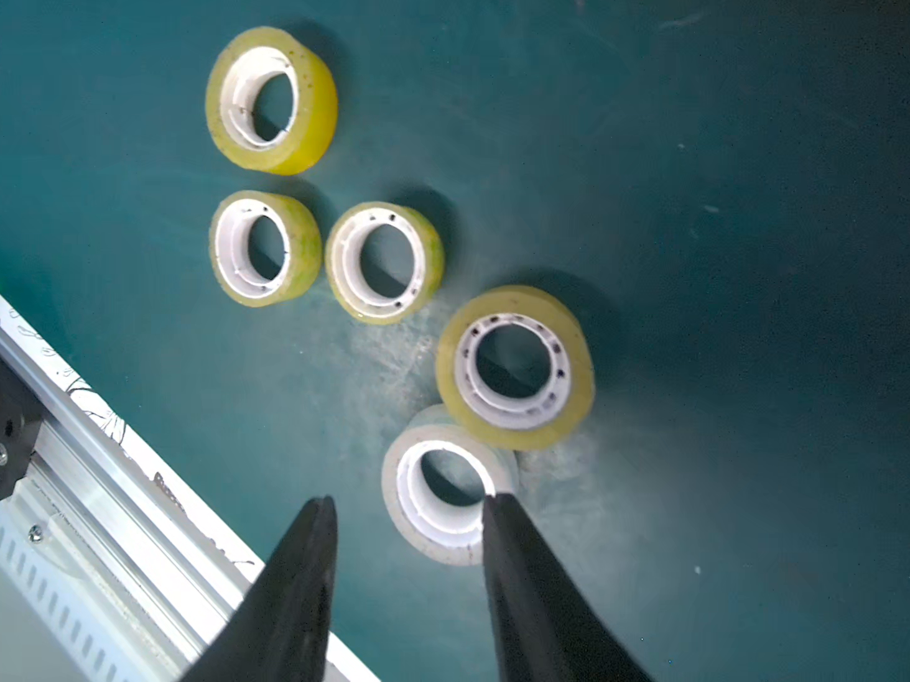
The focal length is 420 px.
If the gripper visits the tape roll at pixel (265, 53) and then comes home, is the outward part of the trip rightward as seen from the wrist camera?
No
Does the tape roll at pixel (265, 53) appear somewhere other than right of the photo's centre?
Yes
